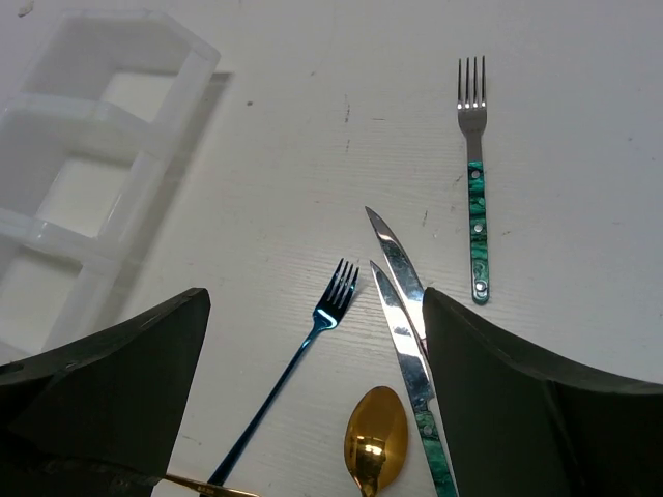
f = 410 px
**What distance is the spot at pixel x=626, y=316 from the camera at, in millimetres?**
approx. 275 millimetres

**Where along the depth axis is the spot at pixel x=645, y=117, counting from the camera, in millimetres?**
approx. 317 millimetres

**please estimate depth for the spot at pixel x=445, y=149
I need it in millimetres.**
approx. 353 millimetres

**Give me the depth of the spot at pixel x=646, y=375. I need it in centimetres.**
approx. 26.0 centimetres

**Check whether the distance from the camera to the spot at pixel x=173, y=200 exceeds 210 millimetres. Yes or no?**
yes

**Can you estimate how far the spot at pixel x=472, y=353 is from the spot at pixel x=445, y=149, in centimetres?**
approx. 28.6 centimetres

